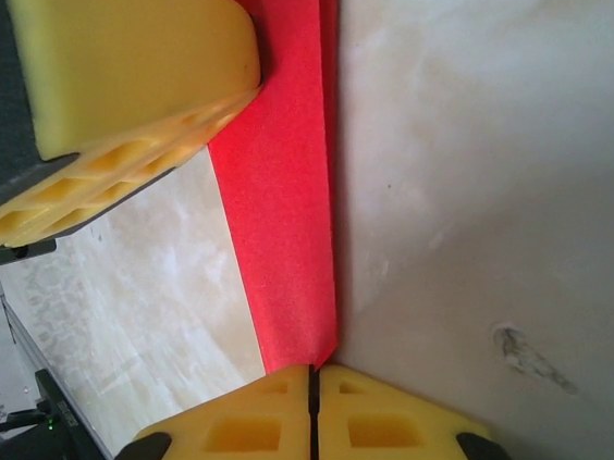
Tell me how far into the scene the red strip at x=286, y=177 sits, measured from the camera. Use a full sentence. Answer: The red strip at x=286, y=177 has a depth from the camera of 8.4 centimetres.
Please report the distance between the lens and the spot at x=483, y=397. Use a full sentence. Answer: The distance between the lens and the spot at x=483, y=397 is 6.6 centimetres.
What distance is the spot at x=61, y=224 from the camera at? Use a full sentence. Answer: The z-distance from the camera to the spot at x=61, y=224 is 9.3 centimetres.
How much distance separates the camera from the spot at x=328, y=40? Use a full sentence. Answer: The camera sees the spot at x=328, y=40 at a depth of 6.9 centimetres.
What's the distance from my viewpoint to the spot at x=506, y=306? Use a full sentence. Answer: Along the camera's viewing axis, the spot at x=506, y=306 is 6.0 centimetres out.
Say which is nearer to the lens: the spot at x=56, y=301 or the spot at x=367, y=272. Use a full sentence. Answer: Between the spot at x=56, y=301 and the spot at x=367, y=272, the one that comes first in depth is the spot at x=367, y=272.
